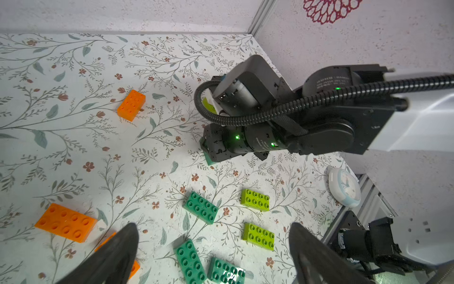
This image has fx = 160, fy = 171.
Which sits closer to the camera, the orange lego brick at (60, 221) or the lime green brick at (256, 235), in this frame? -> the orange lego brick
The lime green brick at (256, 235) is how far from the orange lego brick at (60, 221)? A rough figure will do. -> 33 centimeters
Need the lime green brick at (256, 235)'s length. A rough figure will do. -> 7 centimeters
